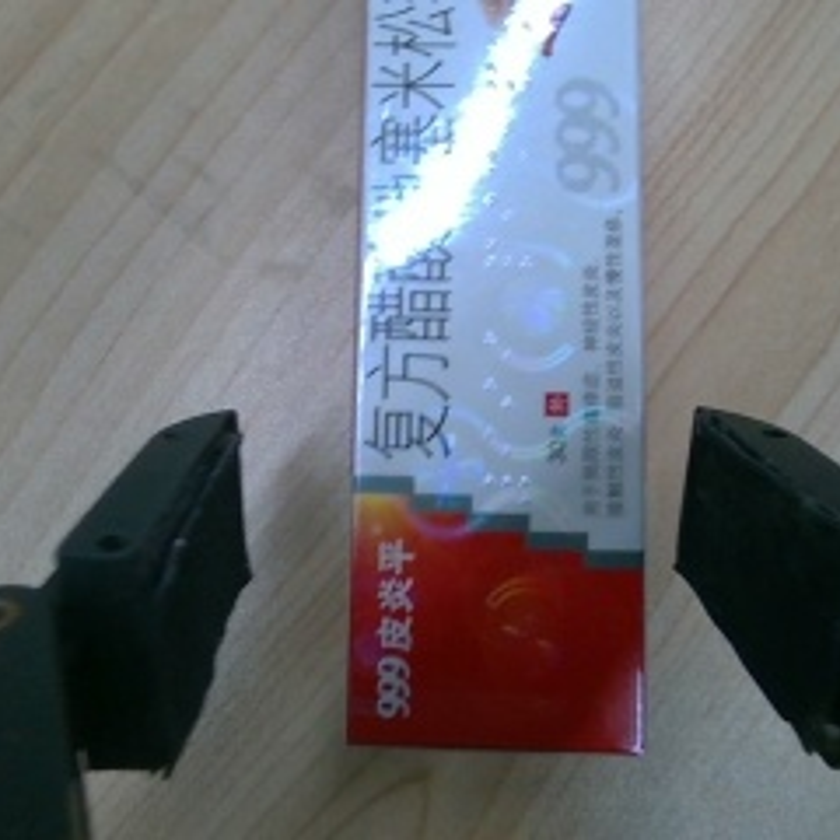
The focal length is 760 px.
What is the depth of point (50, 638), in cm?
6.2
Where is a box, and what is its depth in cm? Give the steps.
Position in the image: (502, 390)
Opposite edges: (358, 378), (642, 378)
Apparent span = 642 - 358 = 284 px
Real span ≈ 3.8 cm
Depth = focal length × real span / apparent span = 760 × 3.8 / 284 = 10.2 cm
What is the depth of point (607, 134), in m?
0.110
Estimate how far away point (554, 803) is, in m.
0.118
